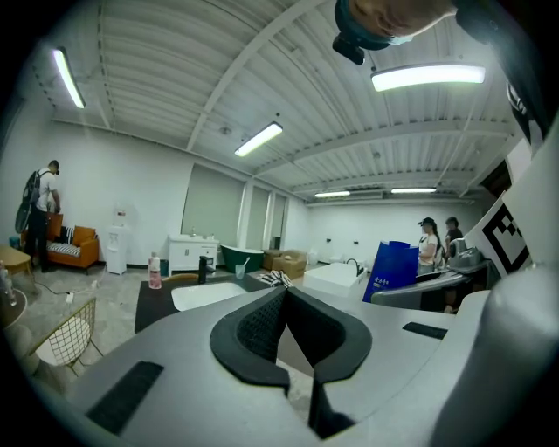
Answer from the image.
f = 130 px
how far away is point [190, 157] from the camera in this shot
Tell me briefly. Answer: Estimated at 2.59 m.
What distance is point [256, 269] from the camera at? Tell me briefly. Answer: 3.32 m from the camera.
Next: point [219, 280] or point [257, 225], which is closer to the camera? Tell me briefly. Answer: Point [219, 280] is the nearer one.
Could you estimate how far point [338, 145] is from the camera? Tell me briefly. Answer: Roughly 1.93 m.
